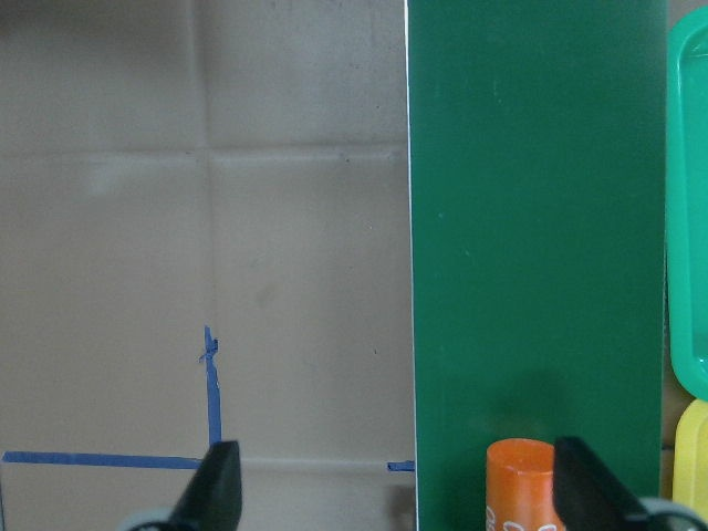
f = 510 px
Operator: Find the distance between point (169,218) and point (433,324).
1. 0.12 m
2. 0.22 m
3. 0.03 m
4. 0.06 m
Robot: 2. 0.22 m
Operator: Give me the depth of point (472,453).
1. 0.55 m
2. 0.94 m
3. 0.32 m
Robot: 3. 0.32 m
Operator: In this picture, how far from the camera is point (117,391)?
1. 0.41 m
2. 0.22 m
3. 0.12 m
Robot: 1. 0.41 m
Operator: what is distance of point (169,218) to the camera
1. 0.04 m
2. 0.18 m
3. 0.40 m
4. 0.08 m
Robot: 3. 0.40 m
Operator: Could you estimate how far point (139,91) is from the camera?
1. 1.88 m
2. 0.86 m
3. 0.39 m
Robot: 3. 0.39 m
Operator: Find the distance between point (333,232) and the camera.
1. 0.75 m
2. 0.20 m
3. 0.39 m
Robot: 3. 0.39 m
